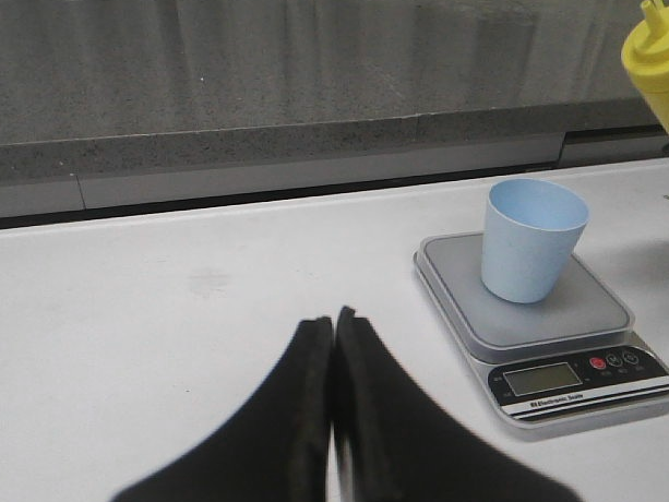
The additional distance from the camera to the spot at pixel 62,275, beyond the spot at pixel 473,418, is twelve centimetres.
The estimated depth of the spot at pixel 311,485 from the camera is seven centimetres.
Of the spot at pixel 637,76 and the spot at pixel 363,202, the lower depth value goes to the spot at pixel 637,76.
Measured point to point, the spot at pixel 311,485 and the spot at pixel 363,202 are fifty-seven centimetres apart.
